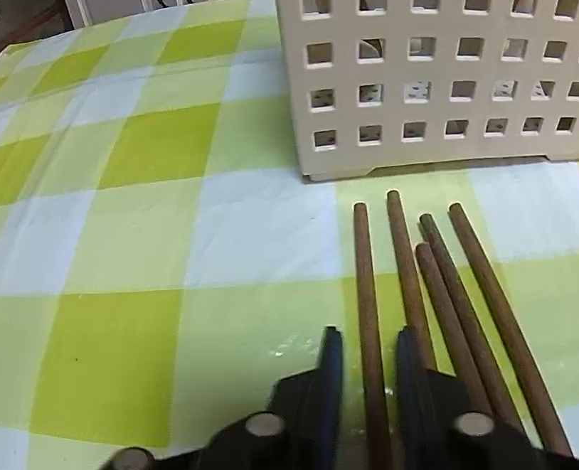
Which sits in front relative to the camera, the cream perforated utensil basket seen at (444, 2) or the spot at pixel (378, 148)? The cream perforated utensil basket seen at (444, 2).
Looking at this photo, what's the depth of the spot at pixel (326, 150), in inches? Maybe 6.5 inches.
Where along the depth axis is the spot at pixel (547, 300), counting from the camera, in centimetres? It's about 13.0 centimetres away.
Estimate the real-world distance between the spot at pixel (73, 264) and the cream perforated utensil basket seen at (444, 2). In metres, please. About 0.169 metres, straight-line.
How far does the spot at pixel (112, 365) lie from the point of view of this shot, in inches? That's 5.5 inches.
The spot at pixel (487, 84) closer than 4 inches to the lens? no
